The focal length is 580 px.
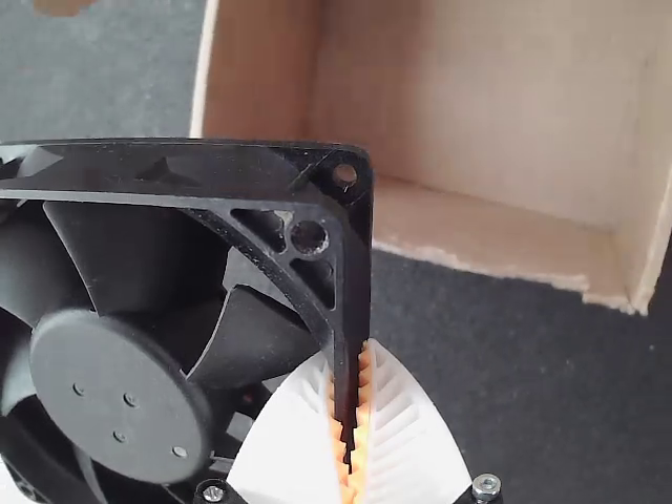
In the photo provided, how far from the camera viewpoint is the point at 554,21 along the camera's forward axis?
0.22m

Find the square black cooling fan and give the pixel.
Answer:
(159,347)

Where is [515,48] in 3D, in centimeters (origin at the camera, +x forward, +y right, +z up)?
(23.3, 7.7, 9.7)

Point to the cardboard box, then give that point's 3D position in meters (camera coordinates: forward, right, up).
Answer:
(474, 126), at (0.250, 0.059, 0.062)

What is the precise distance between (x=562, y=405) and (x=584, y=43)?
18.0 cm

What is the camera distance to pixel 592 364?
0.26 m

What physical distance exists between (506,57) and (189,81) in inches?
6.46

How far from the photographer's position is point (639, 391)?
0.25 meters

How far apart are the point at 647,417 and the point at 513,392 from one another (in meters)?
0.08

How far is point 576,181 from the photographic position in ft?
0.78

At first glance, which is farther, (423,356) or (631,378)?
(423,356)

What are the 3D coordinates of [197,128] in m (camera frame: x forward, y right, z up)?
(0.205, -0.054, 0.051)

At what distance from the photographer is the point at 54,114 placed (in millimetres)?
334

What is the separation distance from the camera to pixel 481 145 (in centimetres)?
25.1

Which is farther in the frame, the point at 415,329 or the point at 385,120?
the point at 415,329

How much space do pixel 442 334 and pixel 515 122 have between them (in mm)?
113

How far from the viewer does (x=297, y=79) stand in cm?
26.0

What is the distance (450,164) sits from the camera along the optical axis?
0.26m

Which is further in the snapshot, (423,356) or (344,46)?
(423,356)
